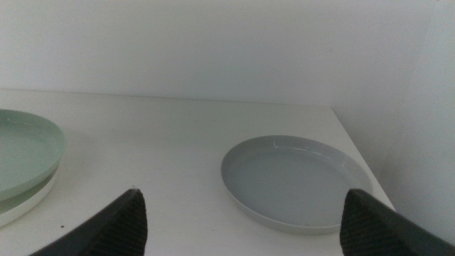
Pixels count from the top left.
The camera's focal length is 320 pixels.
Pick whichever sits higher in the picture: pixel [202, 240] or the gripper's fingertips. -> The gripper's fingertips are higher in the picture.
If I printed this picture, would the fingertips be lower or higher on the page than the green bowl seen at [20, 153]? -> The fingertips are lower in the picture.
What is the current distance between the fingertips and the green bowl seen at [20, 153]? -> I'd put it at 0.407 metres.
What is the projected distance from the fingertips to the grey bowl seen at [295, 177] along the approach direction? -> The grey bowl seen at [295, 177]: 0.271 metres.
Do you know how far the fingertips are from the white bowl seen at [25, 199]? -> It's 0.330 metres.
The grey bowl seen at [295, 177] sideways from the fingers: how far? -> For the grey bowl seen at [295, 177]: 0.081 metres to the right.
